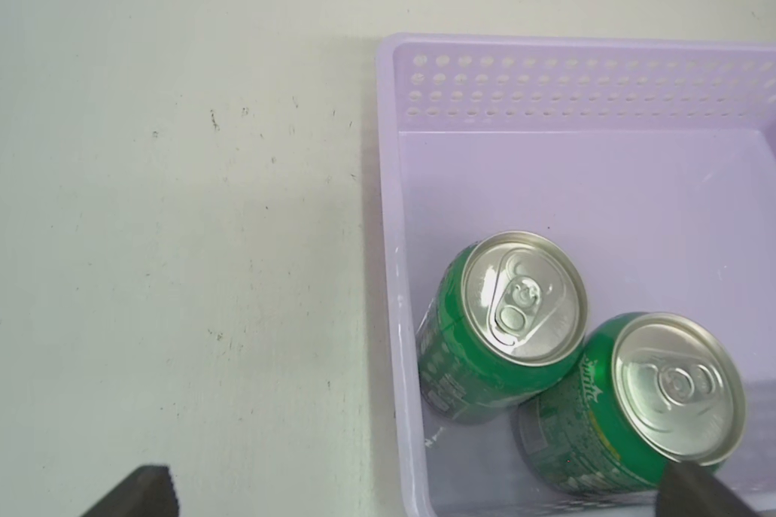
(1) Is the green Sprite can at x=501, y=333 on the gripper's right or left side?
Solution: Right
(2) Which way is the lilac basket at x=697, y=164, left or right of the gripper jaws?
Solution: Right
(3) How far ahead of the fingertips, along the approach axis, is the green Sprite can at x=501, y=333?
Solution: 0.092 m
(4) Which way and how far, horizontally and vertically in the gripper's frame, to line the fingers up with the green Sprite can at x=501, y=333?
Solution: Right: 0.045 m, then down: 0.052 m
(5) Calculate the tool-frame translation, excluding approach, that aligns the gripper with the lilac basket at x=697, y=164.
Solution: Right: 0.240 m, then down: 0.076 m
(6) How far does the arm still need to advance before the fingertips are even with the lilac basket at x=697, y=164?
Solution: 0.295 m
